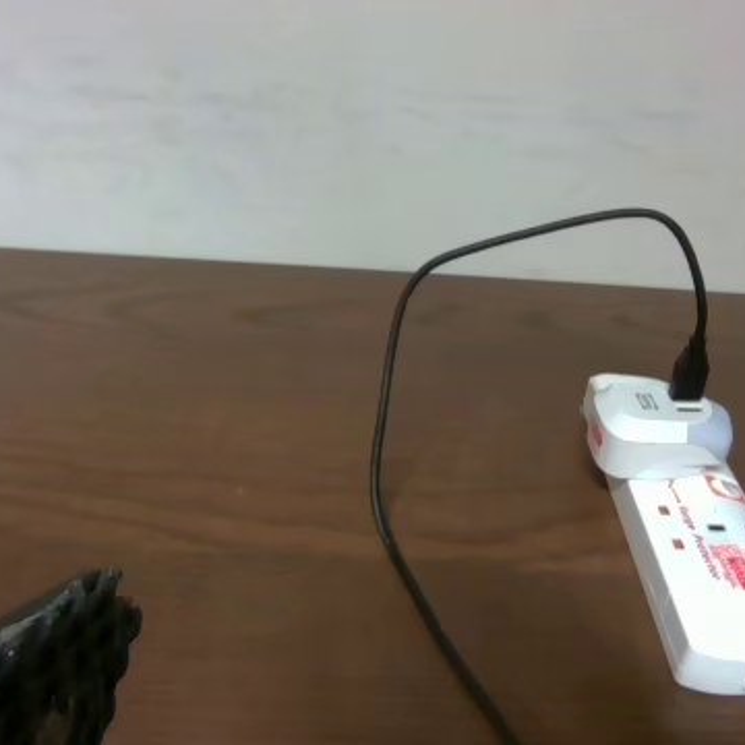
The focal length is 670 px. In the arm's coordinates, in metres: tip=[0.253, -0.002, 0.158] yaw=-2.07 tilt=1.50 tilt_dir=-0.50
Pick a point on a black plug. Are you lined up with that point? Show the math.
Black plug: at (692, 363)
Going straight down, the gripper lands: below the picture
Offset right in the picture ≈ 0.133 m
Offset up in the picture ≈ 0.232 m
Picture right, in the arm's axes = (cos(yaw), sin(yaw)) = (cos(-2.07), sin(-2.07)) = (-0.479, -0.878)
Picture up, in the arm's axes = (-sin(yaw), cos(yaw)) = (0.878, -0.479)
Move = offset right × picture right + offset up × picture up = 0.133 × (-0.479, -0.878) + 0.232 × (0.878, -0.479) = (0.140, -0.228) m
Goal = tip + move = (0.253, -0.002) + (0.140, -0.228) = (0.393, -0.230) m
Distance to move = √(0.140² + (-0.228)²) = 0.268 m
Lined up (within 0.02 m)? 0.268 ≥ 0.02, so no
